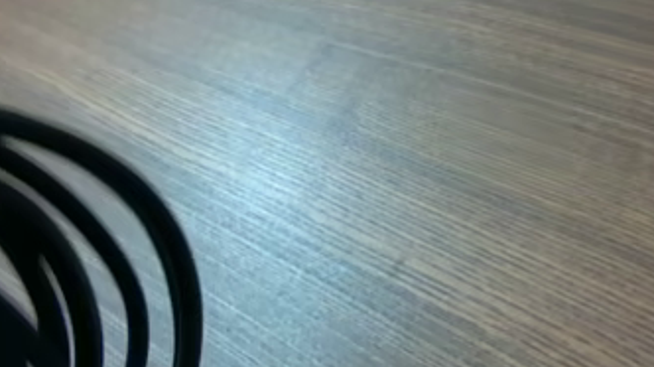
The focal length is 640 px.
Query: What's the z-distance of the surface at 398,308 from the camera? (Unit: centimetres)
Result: Maybe 27.8 cm.
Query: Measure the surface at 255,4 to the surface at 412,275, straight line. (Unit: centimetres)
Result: About 19.9 cm, straight-line.
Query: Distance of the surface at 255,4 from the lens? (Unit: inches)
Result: 15.2 in from the camera.
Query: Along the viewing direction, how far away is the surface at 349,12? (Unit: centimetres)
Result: Close to 36.0 cm.
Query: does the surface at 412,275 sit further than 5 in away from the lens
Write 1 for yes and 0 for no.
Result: 1
